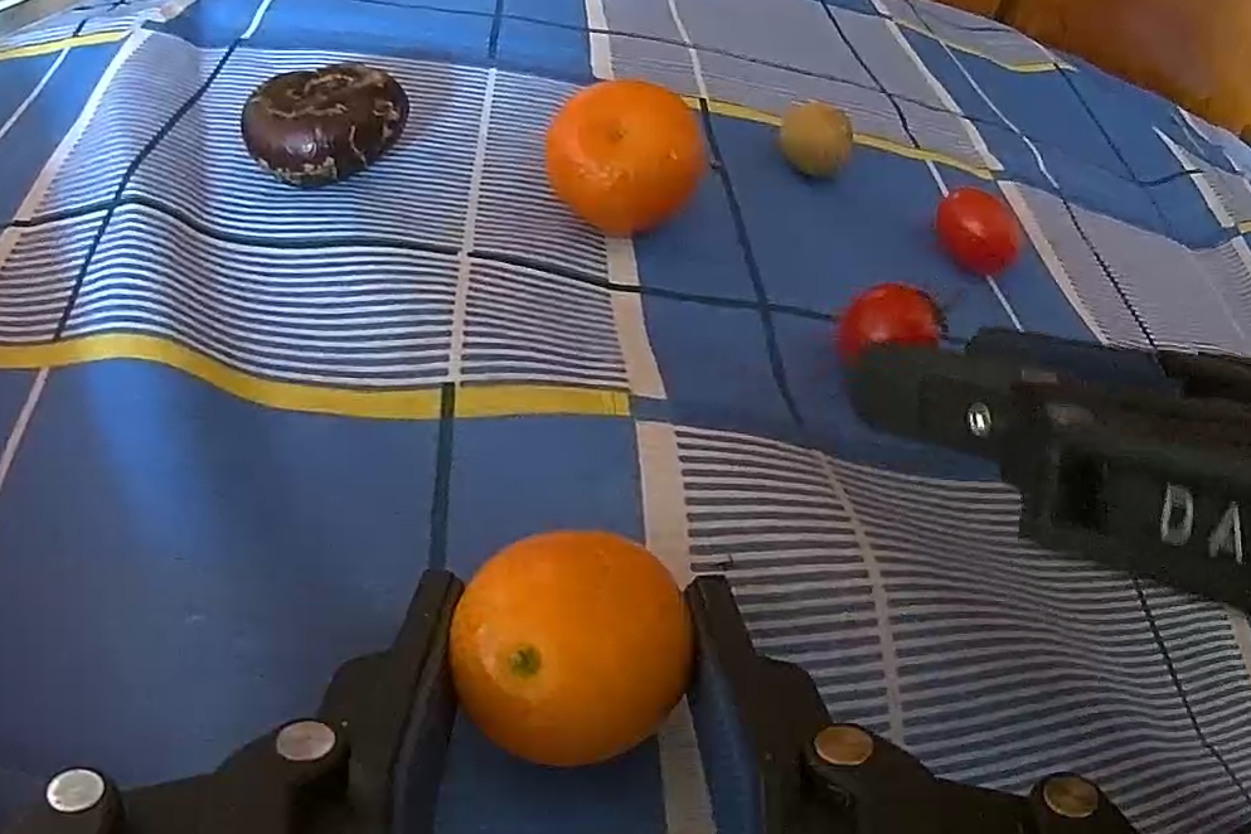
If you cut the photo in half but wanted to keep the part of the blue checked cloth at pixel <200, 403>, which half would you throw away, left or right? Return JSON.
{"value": "right"}
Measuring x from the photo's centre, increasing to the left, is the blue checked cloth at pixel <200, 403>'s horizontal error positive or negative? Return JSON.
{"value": "positive"}
